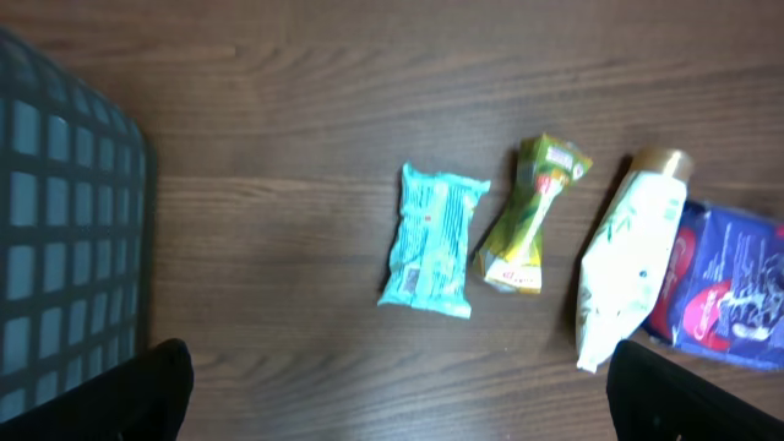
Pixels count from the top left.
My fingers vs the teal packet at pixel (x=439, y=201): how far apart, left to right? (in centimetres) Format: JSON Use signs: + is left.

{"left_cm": -4.0}

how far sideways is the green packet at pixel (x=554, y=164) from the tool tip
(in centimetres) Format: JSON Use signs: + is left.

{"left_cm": -12.9}

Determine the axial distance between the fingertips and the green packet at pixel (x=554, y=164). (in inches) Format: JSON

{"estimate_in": 9.3}

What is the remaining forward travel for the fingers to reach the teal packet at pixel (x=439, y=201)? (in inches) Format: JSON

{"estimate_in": 9.9}

